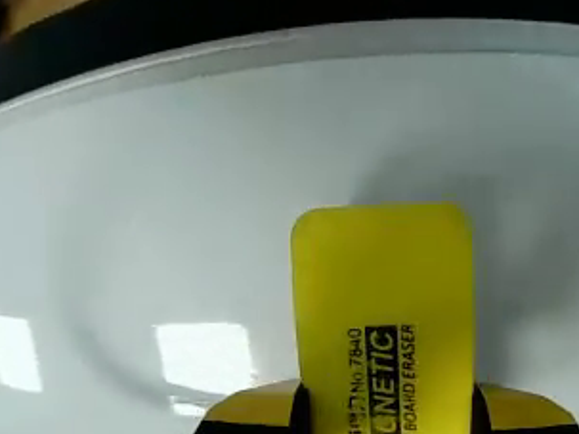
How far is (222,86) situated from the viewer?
6.70 inches

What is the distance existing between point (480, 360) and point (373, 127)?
10.6 cm

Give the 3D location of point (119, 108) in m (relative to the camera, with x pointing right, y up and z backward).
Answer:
(-0.086, 0.051, -0.182)

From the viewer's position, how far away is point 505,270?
144mm

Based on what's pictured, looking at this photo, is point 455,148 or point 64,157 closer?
point 455,148

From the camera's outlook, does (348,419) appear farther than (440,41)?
No

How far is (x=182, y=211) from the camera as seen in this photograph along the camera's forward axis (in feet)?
0.565

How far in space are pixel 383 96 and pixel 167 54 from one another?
10.5 centimetres

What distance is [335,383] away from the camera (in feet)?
0.306

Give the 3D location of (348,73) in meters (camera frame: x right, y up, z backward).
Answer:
(0.023, 0.059, -0.159)

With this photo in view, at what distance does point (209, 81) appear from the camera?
0.172m

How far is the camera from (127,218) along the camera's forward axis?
0.179 meters

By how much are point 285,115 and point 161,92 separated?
63 mm

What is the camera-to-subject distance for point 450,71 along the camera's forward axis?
150mm

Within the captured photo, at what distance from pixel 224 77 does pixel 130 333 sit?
0.124 meters

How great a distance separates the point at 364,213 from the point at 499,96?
0.316ft

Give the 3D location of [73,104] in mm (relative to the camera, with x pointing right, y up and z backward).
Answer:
(-119, 57, -189)

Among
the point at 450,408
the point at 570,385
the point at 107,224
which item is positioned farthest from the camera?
the point at 107,224

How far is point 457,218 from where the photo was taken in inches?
3.63

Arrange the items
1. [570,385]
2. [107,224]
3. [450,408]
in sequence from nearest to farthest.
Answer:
[450,408], [570,385], [107,224]

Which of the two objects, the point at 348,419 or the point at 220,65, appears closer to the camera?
the point at 348,419

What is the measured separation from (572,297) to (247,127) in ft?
0.514

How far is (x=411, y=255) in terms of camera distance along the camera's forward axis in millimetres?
93
